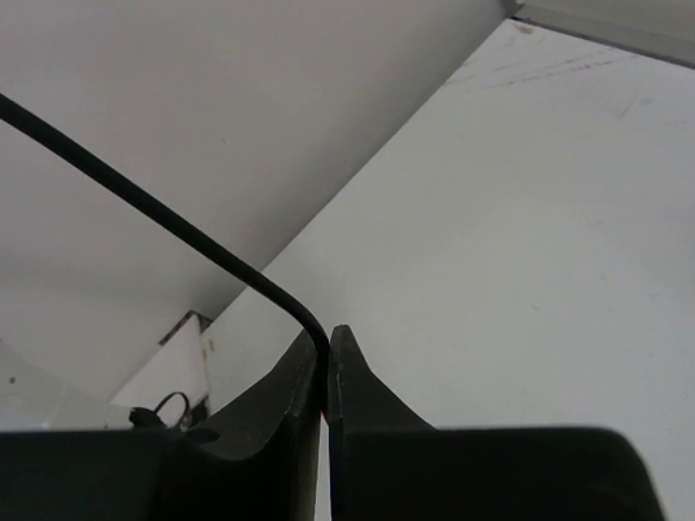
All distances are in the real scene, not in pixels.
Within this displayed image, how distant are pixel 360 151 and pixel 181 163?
0.29 meters

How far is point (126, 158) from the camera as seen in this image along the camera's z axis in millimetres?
741

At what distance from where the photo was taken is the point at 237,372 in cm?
73.9

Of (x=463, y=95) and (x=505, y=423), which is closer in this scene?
(x=505, y=423)

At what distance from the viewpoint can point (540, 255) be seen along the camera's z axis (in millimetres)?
508

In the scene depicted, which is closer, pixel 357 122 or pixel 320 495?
pixel 320 495

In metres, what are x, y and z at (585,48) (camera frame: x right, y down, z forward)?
(0.286, -0.255, 0.614)

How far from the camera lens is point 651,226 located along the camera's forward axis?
448 mm

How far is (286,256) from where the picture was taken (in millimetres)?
810

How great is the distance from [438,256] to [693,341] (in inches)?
10.83

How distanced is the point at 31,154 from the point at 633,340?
0.75 metres

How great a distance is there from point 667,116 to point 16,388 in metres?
0.68

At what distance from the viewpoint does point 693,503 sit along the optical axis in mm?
332

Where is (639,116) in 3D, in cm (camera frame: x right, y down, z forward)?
(29.5, -14.5, 51.4)

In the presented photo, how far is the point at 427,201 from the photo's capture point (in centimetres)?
66.0

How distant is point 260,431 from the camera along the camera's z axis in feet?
0.25

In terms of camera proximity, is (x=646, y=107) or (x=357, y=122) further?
(x=357, y=122)

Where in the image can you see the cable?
(126,189)
